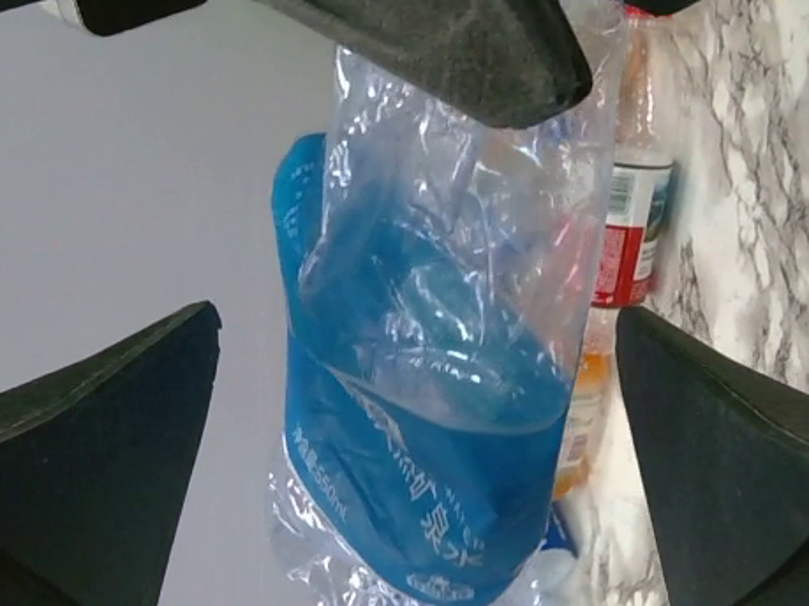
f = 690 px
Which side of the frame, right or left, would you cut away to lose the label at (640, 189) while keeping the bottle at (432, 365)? Right
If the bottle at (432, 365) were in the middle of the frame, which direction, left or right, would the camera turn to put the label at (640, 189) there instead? Right
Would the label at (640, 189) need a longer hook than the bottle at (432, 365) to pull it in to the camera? Yes
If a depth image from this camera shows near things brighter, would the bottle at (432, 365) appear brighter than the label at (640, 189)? Yes
